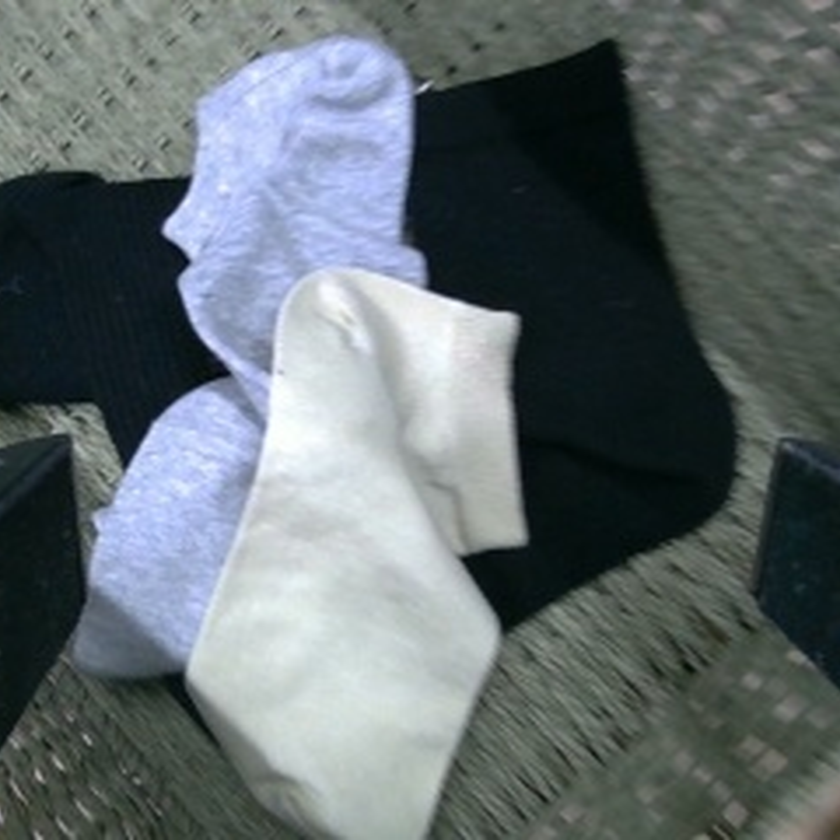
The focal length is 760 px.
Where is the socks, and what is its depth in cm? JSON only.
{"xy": [418, 579], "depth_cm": 19.8}
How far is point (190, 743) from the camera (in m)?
0.229
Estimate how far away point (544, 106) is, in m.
0.227
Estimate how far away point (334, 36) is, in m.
0.247
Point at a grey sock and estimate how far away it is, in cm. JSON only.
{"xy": [288, 173], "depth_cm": 22.1}
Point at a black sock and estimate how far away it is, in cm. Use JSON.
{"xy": [589, 330], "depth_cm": 22.2}
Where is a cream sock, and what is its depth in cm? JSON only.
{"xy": [365, 579], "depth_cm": 20.1}
